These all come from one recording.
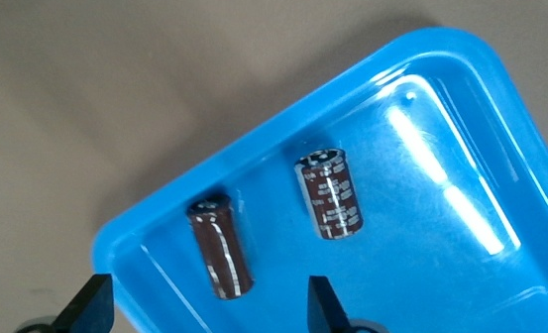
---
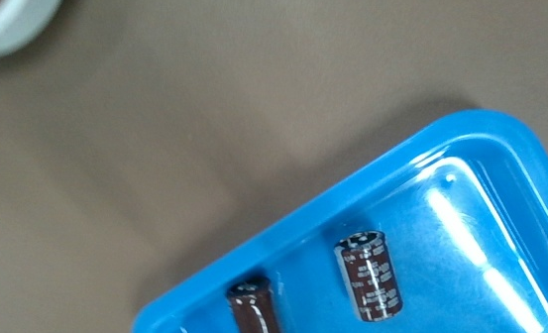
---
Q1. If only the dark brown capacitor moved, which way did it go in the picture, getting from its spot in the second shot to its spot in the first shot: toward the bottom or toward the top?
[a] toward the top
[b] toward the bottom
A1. a

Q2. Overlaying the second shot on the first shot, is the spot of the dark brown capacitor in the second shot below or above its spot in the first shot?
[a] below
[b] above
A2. a

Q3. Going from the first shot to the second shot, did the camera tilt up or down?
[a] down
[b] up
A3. b

